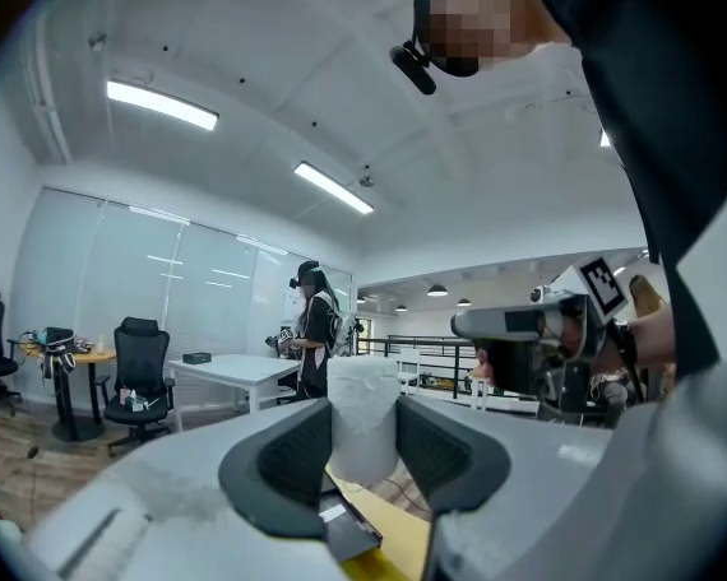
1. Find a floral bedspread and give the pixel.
I can't see the floral bedspread here.
2. Is there a white desk in this image?
Yep.
